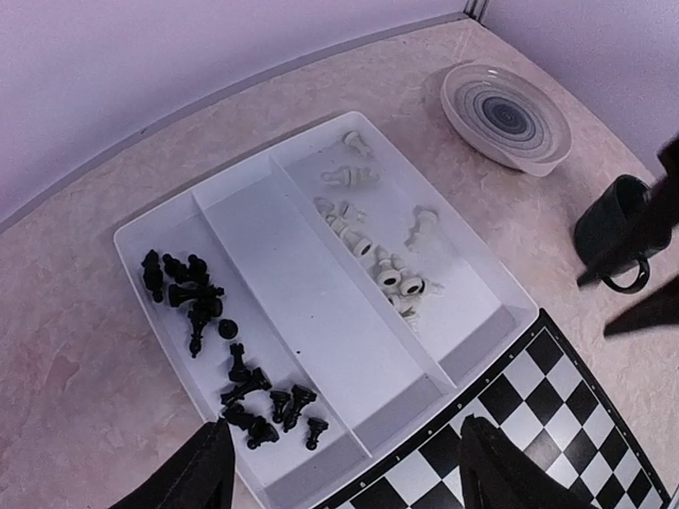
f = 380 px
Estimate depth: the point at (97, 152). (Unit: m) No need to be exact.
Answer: 0.38m
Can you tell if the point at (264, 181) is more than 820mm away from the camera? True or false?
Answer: False
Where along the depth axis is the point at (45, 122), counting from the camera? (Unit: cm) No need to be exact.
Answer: 30cm
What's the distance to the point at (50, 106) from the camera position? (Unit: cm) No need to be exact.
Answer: 29cm
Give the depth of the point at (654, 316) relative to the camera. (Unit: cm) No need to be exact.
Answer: 14cm
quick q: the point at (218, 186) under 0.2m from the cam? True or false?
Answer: False
